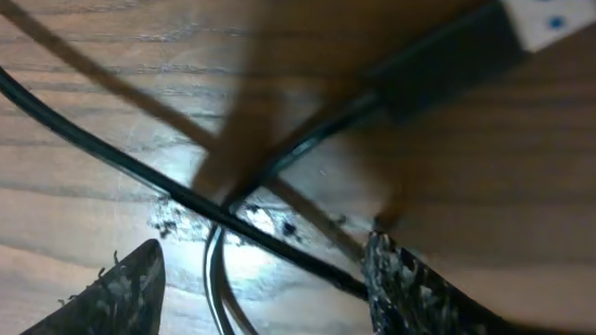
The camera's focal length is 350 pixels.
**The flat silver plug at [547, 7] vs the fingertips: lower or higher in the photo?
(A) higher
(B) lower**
(A)

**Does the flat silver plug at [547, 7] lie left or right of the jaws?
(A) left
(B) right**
(B)

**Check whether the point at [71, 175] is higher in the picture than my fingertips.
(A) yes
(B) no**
(A)

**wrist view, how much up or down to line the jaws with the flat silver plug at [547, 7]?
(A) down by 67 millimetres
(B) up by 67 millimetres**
(B)

